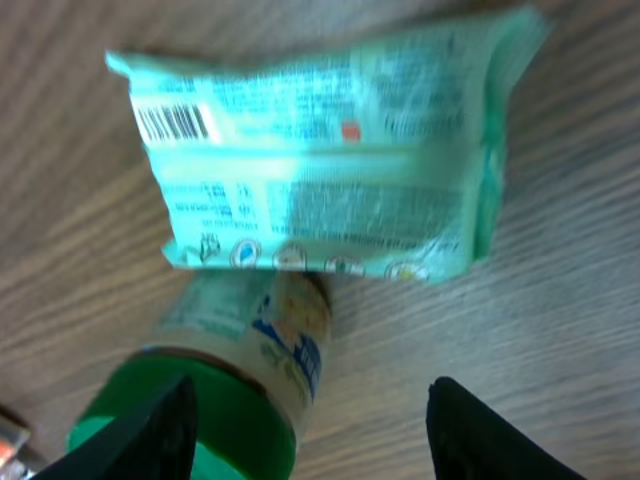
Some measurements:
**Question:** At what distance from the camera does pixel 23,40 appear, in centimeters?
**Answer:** 15.4 cm.

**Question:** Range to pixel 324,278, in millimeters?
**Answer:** 177 mm.

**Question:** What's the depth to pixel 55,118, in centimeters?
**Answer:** 16.7 cm.

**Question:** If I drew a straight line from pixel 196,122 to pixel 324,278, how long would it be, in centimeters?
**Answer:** 7.9 cm.

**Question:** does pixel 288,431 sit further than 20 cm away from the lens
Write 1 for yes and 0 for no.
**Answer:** 0

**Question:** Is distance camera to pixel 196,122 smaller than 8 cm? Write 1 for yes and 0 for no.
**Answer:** 0

